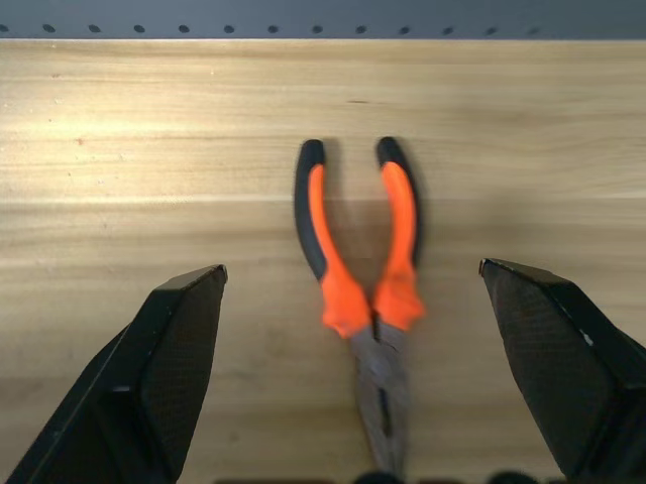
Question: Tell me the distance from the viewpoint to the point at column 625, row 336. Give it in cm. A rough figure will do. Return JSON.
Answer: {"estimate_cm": 7}

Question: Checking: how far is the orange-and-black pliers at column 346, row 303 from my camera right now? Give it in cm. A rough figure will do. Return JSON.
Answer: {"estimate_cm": 18}

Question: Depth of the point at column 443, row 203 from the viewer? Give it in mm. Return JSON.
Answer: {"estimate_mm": 213}

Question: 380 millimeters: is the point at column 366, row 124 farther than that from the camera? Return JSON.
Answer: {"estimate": false}

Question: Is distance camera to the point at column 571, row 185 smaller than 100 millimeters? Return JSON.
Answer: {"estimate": false}

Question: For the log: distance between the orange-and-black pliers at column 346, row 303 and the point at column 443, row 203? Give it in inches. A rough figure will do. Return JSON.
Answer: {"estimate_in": 3}

